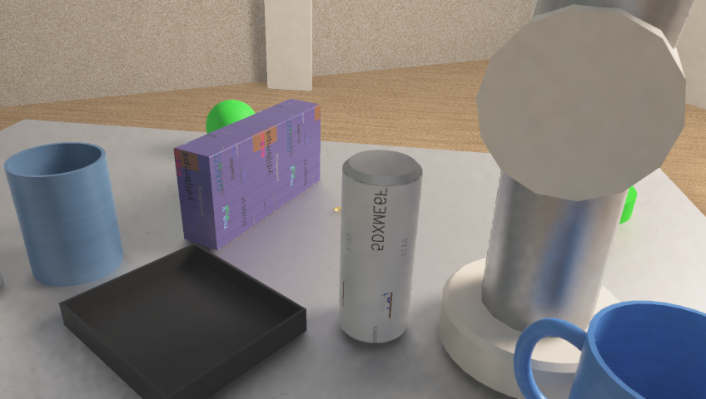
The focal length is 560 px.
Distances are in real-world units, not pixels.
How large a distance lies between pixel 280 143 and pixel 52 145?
20.4 cm

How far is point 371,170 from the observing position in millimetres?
355

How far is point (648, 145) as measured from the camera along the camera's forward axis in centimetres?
27.9

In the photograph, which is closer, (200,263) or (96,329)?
(96,329)

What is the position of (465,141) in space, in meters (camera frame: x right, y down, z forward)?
(0.581, -0.298, 2.886)

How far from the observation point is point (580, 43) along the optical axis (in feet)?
0.896

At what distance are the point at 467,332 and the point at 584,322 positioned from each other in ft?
0.252

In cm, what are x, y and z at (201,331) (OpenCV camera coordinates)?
(-11.1, 9.7, 41.0)

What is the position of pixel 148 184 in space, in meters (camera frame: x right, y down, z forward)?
(-0.231, -0.016, 0.634)

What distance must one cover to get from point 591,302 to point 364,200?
6.39 inches

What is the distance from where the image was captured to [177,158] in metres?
0.491

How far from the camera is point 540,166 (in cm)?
30.6

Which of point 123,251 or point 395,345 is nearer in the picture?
point 395,345

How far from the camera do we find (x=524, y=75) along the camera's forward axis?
290 mm

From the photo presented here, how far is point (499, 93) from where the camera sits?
29.9 centimetres

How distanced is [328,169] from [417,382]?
0.358 m

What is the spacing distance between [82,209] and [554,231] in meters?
0.348

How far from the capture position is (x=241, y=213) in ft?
1.752

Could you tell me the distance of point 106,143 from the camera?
2.437ft

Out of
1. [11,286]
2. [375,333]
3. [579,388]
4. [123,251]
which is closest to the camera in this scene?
[579,388]

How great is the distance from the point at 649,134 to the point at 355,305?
0.702ft

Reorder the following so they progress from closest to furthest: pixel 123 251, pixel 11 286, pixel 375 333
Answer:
pixel 375 333
pixel 11 286
pixel 123 251
